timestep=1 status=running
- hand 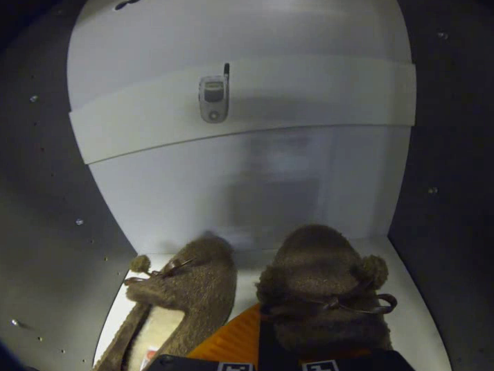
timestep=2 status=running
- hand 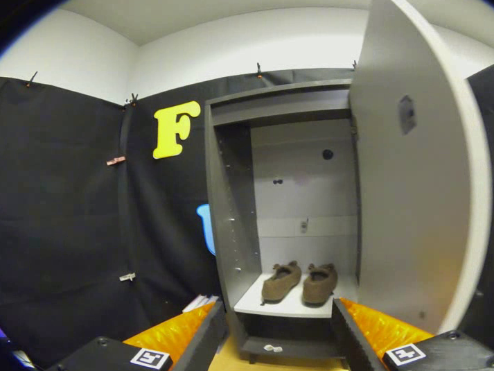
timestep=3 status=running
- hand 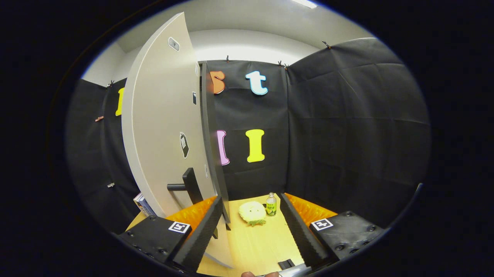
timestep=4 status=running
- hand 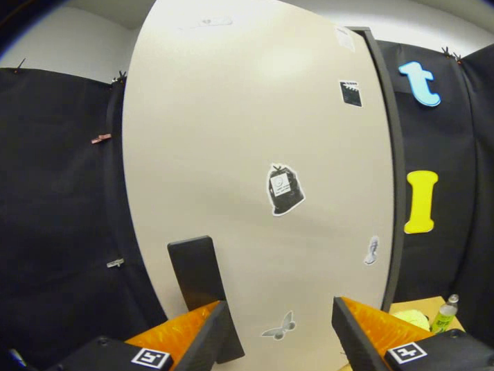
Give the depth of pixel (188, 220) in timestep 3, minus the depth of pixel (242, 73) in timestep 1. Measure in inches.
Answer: -3 inches
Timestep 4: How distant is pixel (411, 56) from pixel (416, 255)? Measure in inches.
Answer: 43 inches
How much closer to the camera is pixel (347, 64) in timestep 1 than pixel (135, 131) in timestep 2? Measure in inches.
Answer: 41 inches
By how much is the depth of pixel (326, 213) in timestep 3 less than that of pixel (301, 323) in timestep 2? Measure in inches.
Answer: 22 inches
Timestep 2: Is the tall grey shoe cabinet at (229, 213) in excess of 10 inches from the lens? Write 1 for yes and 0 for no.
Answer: 1
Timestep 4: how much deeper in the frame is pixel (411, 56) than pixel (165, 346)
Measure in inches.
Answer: 24 inches
